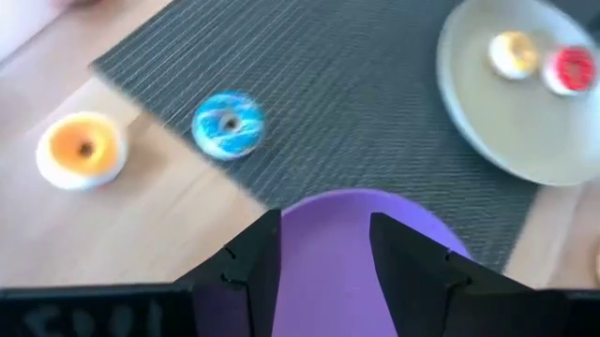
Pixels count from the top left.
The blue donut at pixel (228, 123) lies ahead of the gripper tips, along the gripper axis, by 123 mm.
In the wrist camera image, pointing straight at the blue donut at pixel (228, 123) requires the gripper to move up.
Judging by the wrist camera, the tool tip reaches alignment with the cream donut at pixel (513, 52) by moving up.
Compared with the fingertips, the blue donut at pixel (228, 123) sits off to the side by 65 mm to the left.
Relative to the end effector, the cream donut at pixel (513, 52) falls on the right.
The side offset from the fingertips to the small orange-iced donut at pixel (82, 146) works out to 156 mm to the left.
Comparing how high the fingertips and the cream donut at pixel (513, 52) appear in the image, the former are lower.
